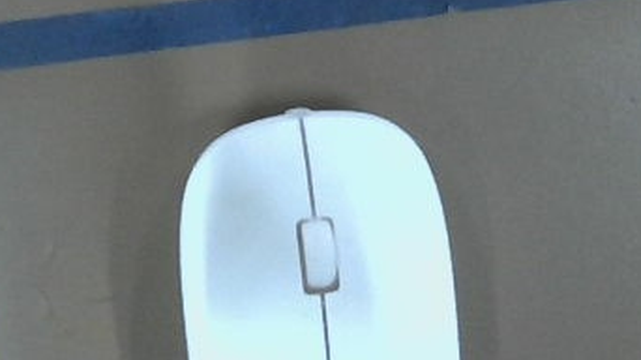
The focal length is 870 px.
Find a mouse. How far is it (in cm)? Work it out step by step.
Position in the image: (312, 240)
Opposite edges: (188, 348), (457, 320)
Size in pixels = √((457 - 188)² + (348 - 320)²) = 270 px
Physical size ≈ 5.7 cm
Depth = focal length × physical size / size in pixels = 870 × 5.7 / 270 = 18.4 cm
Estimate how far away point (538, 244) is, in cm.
20.5
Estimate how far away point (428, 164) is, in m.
0.183
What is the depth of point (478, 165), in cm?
19.9
